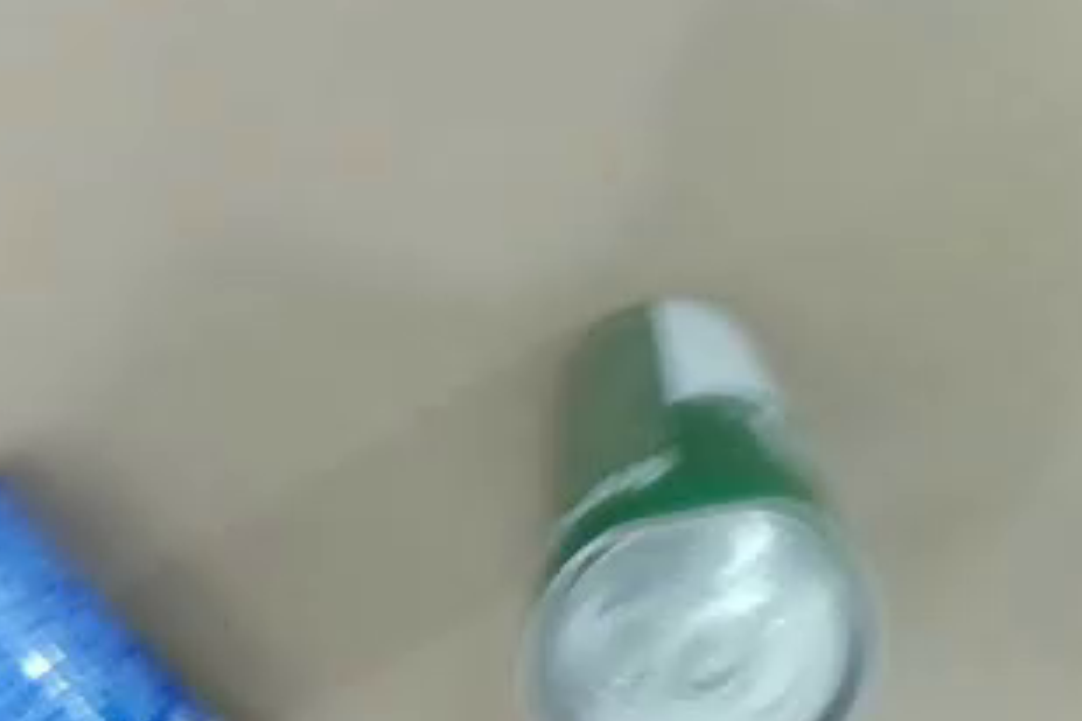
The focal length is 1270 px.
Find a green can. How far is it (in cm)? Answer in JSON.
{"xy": [691, 596], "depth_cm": 17.7}
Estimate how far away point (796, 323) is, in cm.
30.8
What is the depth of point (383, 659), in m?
0.323
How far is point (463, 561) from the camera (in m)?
0.317
